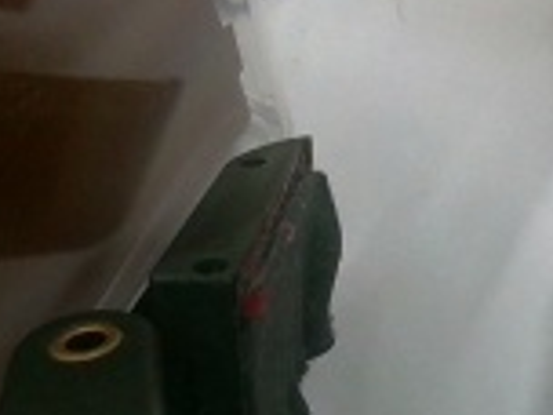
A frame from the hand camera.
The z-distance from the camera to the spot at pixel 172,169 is 0.099 m.
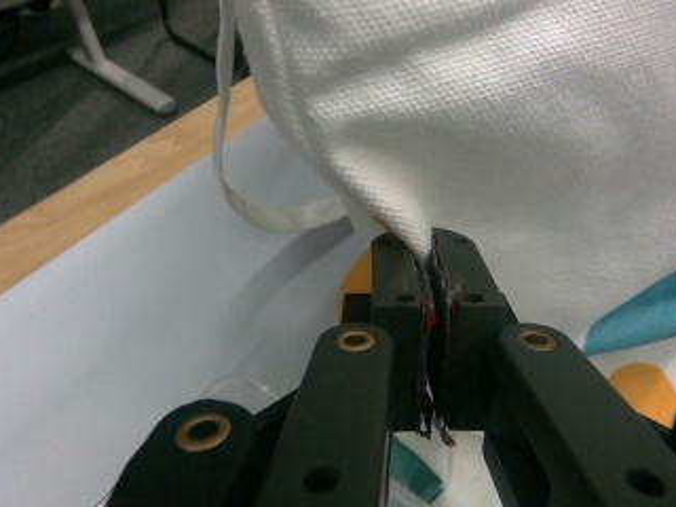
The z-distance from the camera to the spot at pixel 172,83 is 1.571 m.
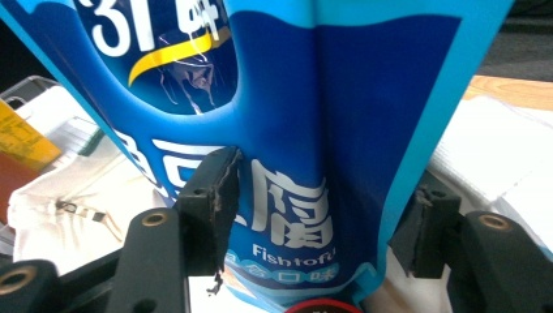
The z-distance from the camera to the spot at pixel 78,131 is 0.424 m.
